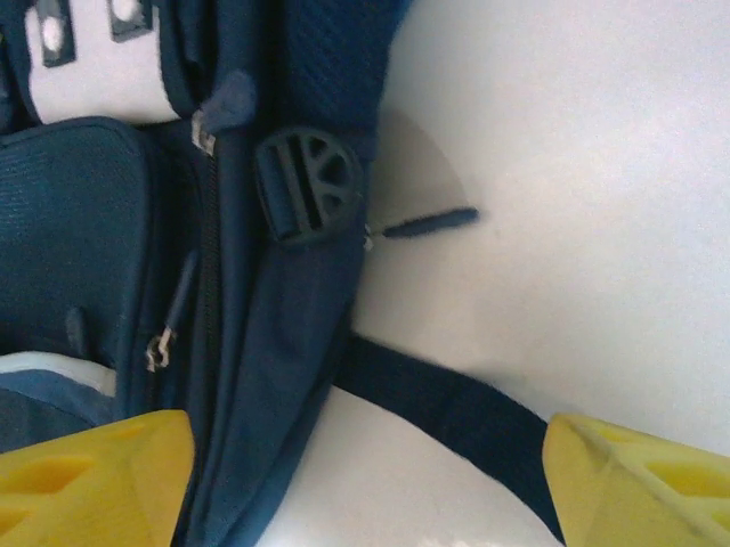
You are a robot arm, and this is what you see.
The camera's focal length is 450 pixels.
Quick one: depth of the spot at pixel (422, 503)? In inches, please. Answer: 6.5
how far between the spot at pixel (438, 225) and the spot at pixel (110, 298)
In inches, please. Answer: 5.2
Looking at this photo, what's the depth of the spot at pixel (110, 298)? In inches, please. Answer: 7.0
closest to cam between the spot at pixel (627, 39) and the spot at pixel (438, 225)? Answer: spot at pixel (627, 39)
The spot at pixel (234, 34) is how far from the camera? In inches, please. Answer: 5.0
